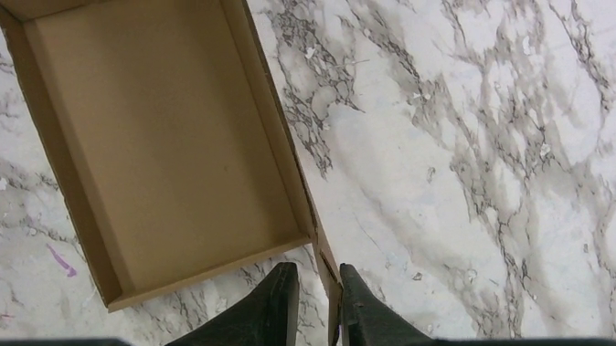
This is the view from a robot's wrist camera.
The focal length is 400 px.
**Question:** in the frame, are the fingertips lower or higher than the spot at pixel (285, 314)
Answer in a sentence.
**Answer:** The fingertips are higher in the frame.

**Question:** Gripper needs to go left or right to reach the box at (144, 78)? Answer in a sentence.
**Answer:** Horizontally, the box is offset from the gripper to the left.

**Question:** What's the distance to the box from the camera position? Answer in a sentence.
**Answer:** The box is at a depth of 0.265 meters.

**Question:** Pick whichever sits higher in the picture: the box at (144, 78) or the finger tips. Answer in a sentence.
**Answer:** In the picture, the box at (144, 78) appears higher than the finger tips.

